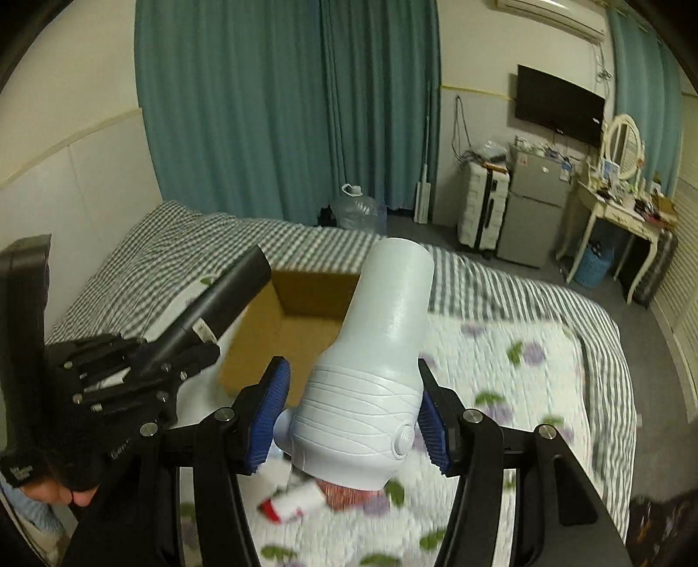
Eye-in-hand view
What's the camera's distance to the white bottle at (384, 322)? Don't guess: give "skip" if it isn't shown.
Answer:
9.7 centimetres
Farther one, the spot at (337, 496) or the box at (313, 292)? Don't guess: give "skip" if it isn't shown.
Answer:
the box at (313, 292)
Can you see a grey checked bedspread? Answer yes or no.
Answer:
yes
